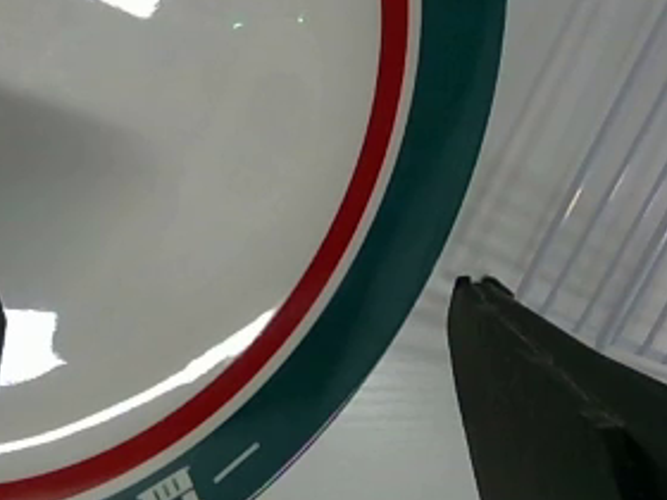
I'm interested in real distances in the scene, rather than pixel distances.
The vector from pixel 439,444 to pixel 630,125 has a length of 13cm.
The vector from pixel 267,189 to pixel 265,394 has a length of 5cm.
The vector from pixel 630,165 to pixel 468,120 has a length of 13cm.
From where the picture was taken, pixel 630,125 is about 33cm away.
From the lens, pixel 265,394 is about 22cm away.
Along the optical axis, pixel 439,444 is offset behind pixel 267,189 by 11cm.
